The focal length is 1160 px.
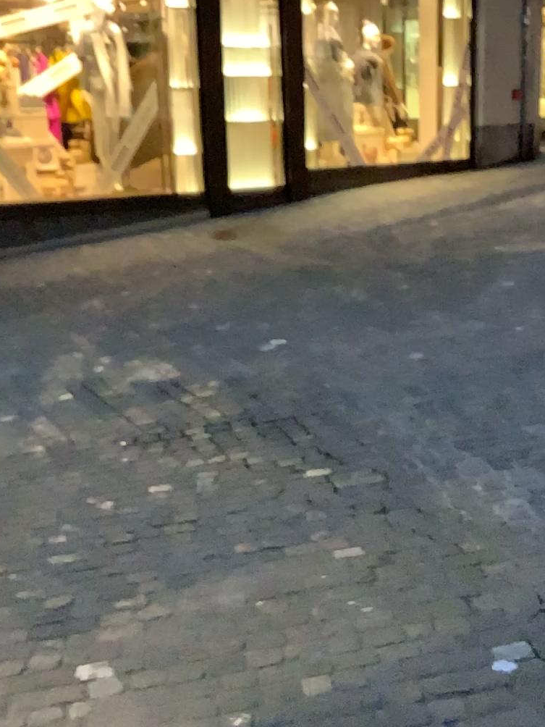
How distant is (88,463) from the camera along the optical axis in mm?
4878

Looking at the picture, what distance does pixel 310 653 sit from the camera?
2.94m

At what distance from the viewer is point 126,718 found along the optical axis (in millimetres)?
2696

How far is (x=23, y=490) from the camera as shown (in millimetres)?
4635

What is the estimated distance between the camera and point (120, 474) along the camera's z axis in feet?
15.4

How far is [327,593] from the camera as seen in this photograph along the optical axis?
331cm

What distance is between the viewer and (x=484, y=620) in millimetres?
2999

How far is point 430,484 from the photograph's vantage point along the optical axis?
162 inches
